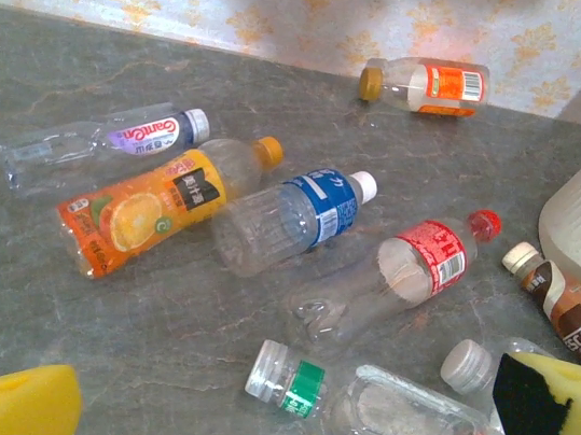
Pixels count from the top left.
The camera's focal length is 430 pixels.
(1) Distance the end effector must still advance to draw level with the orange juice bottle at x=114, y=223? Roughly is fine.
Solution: Around 8 inches forward.
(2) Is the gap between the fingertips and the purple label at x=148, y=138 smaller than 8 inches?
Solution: nope
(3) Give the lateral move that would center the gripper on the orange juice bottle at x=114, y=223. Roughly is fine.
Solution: 5 inches to the left, more or less.
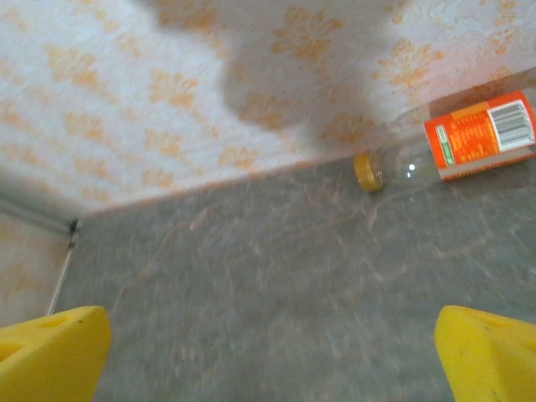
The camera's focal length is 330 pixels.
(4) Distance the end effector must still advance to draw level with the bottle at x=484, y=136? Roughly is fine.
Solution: Around 8 inches forward.
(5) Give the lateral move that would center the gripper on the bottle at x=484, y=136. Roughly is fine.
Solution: 7 inches to the right, more or less.
